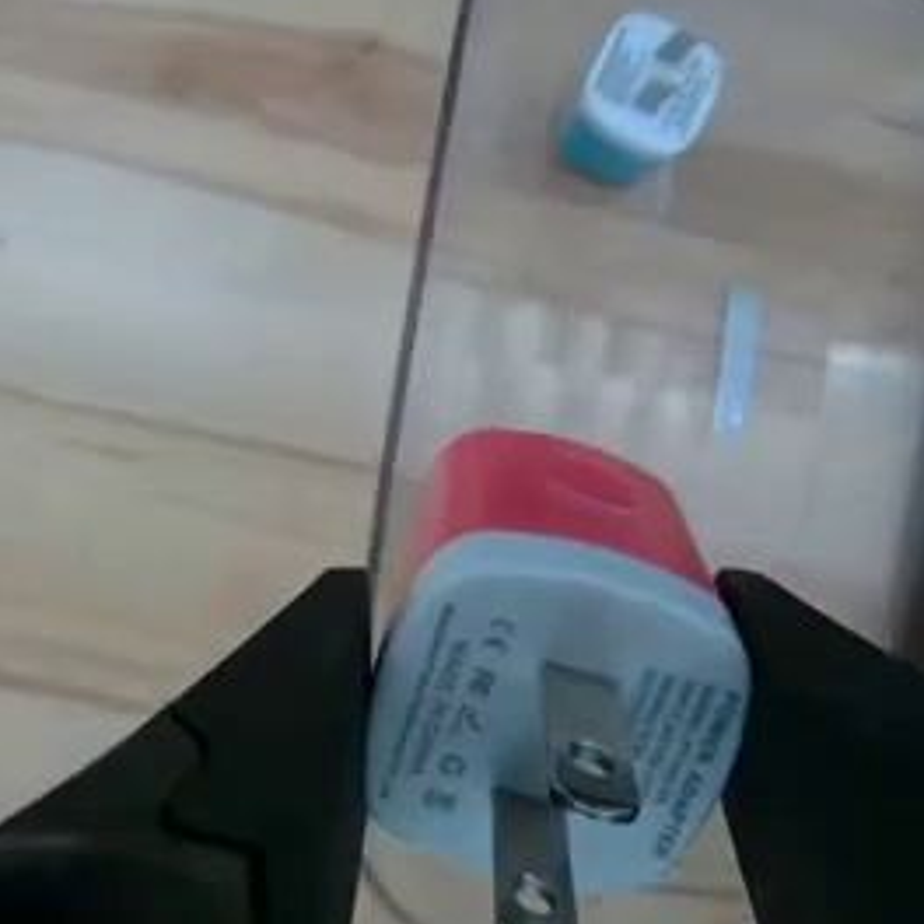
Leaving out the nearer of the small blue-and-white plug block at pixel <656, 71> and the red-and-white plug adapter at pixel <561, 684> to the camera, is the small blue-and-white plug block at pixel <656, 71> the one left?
yes
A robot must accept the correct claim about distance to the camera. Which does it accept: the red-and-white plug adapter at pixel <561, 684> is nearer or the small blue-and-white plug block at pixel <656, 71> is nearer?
the red-and-white plug adapter is nearer
